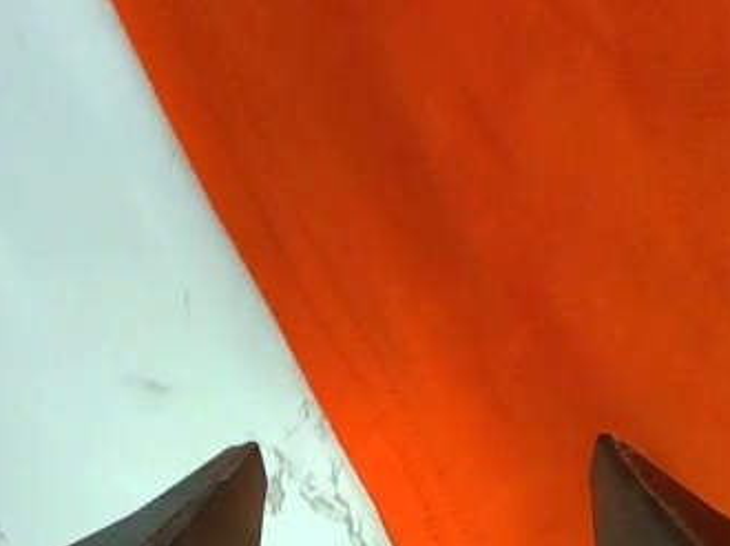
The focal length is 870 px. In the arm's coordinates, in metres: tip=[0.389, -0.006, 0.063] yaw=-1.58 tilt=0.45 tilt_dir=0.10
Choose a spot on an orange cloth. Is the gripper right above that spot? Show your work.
Orange cloth: pixel (697, 140)
Where the gripper would land: (436, 344)
Offset right in the picture ≈ 0.052 m
Offset up in the picture ≈ 0.045 m
Picture right, in the arm's axes = (cos(yaw), sin(yaw)) = (cos(-1.58), sin(-1.58)) = (-0.009, -1.000)
Picture up, in the arm's axes = (-sin(yaw), cos(yaw)) = (1.000, -0.009)
Move = offset right * picture right + offset up * picture up = 0.052 * (-0.009, -1.000) + 0.045 * (1.000, -0.009) = (0.045, -0.052) m
Goal = tip + move = (0.389, -0.006) + (0.045, -0.052) = (0.434, -0.058) m
Distance to move = sqrt(0.045^2 + (-0.052)^2) = 0.069 m
Lined up (within 0.02 m)? 0.069 >= 0.02, so no
